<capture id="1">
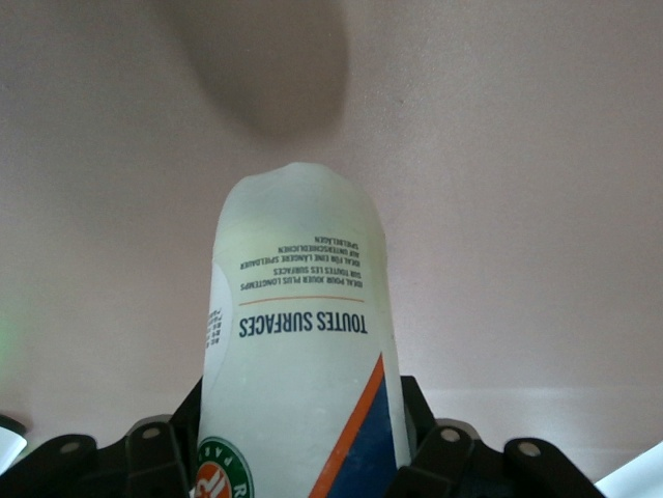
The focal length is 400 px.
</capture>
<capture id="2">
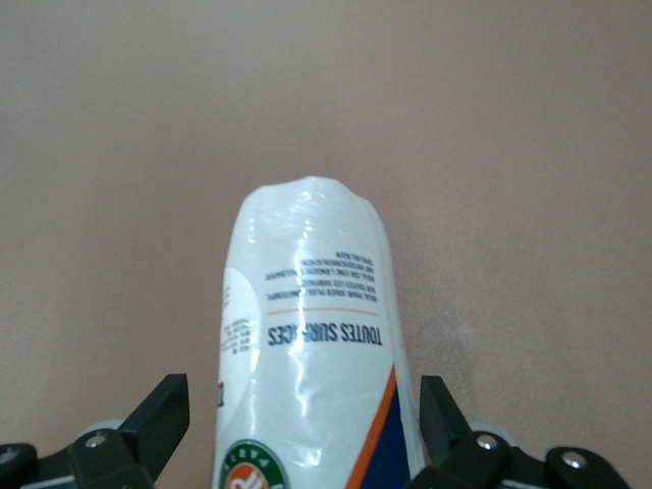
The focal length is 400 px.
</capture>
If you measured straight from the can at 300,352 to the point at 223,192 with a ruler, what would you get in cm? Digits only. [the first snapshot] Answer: 16.5
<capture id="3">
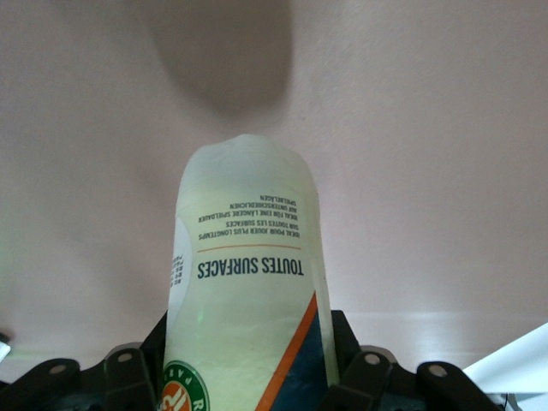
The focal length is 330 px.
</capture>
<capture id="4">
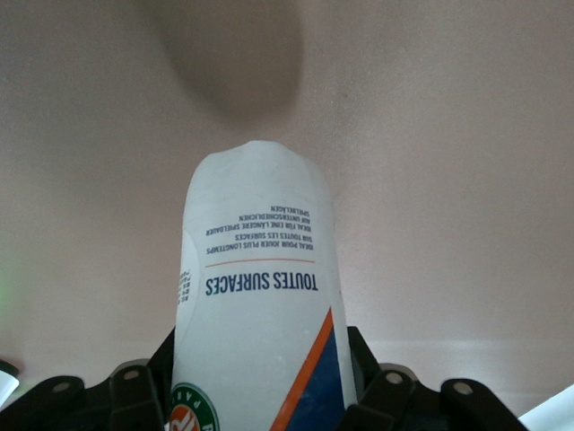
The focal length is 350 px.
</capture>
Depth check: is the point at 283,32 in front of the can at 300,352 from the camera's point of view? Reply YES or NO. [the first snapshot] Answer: NO
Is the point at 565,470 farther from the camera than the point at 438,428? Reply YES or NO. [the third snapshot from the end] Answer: NO
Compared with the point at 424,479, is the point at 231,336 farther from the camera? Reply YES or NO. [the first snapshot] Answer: YES
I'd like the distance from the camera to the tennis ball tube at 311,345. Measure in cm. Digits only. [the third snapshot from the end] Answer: 12.9
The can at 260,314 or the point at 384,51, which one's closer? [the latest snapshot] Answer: can at 260,314
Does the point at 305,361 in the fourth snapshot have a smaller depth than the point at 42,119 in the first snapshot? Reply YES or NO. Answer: YES
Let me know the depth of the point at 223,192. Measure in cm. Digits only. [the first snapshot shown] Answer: 25.5
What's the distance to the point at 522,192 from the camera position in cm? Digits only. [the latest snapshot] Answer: 26.6
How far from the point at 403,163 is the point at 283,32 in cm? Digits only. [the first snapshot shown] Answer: 9.6
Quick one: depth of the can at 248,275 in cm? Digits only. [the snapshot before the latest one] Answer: 12.0
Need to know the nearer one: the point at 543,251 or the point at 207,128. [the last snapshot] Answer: point at 207,128
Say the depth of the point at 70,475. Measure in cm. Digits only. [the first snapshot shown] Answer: 9.6
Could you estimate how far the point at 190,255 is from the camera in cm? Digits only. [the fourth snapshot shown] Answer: 13.8
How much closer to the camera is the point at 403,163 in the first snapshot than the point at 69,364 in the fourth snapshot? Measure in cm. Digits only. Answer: 32.6
